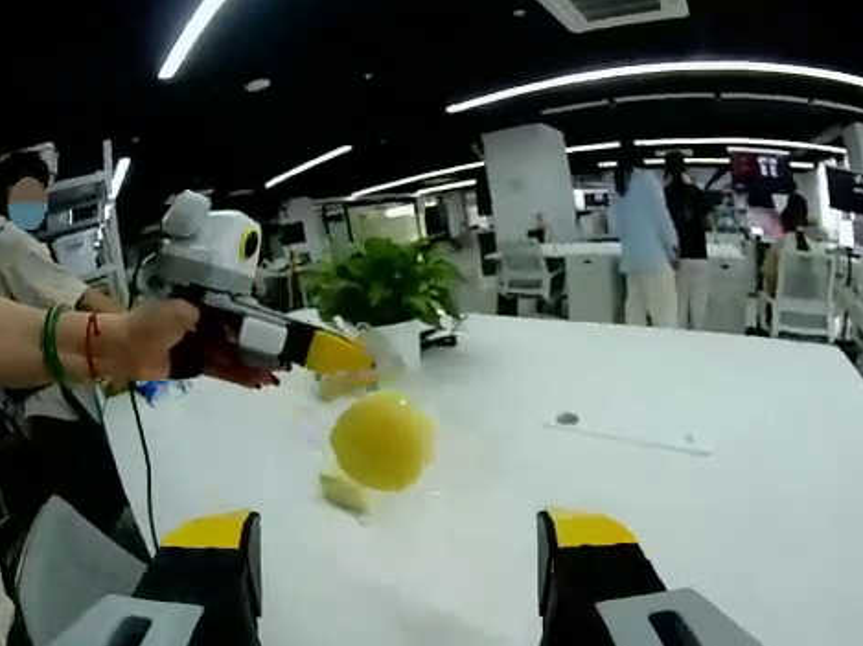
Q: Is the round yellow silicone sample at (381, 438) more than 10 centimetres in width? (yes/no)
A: no
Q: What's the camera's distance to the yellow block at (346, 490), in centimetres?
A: 46.9 centimetres
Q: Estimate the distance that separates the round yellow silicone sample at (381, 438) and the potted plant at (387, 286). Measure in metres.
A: 0.573 metres
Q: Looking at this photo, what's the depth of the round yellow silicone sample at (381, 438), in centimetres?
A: 27.6 centimetres
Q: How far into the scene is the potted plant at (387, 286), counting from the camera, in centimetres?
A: 81.6 centimetres
